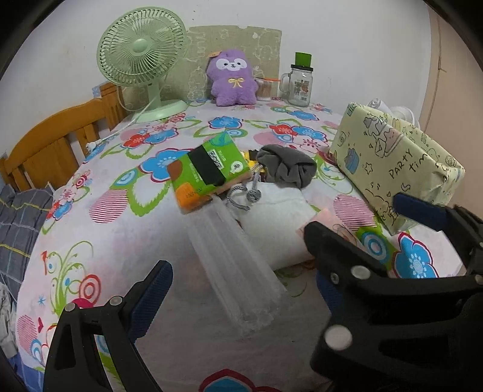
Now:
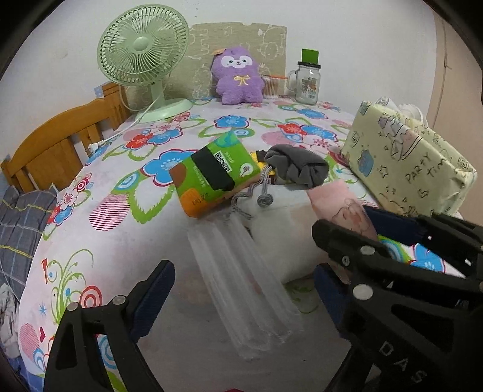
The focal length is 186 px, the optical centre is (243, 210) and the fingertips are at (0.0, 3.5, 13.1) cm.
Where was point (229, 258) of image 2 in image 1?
[222, 247]
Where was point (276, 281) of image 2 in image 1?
[264, 266]
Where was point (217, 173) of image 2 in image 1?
[210, 170]
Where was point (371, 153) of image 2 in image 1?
[357, 152]
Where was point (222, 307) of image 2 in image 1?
[216, 289]
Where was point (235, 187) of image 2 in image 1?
[226, 182]
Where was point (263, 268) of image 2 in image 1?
[253, 256]
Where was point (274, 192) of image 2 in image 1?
[264, 189]
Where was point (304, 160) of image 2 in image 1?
[293, 160]
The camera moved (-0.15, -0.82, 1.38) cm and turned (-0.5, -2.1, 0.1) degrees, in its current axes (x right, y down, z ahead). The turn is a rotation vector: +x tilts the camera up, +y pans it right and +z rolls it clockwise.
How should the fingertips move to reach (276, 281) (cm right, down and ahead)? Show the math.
Same point in image 1: (264, 266)
Lens distortion: too large to triangulate
Estimated depth ≈ 12.1 cm
Right of the camera ≈ 2.3 cm
Down from the camera ≈ 4.9 cm
From the fingertips = (right, down, depth) − fingertips = (2.3, 4.9, 12.1) − (0.0, 3.5, 13.1) = (2.3, 1.4, -1.0) cm
Between the fingers? maybe
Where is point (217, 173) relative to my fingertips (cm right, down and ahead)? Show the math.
Same point in image 1: (210, 170)
Lens distortion: small
Without the rotation = (210, 170) rotated by (0.5, 2.1, -0.1) degrees = (217, 169)
Parallax in y = 169 − 173 = -4 px, too small to triangulate
Estimated depth ≈ 15.0 cm
Right of the camera = (x − centre x) × depth / focal length = (217 − 243) × 15.0 / 186 = -2.1 cm
Down from the camera = (y − centre y) × depth / focal length = (173 − 210) × 15.0 / 186 = -3.0 cm
From the fingertips = (right, down, depth) − fingertips = (-2.1, -3.0, 15.0) − (0.0, 3.5, 13.1) = (-2.1, -6.5, 1.9) cm
Between the fingers? no
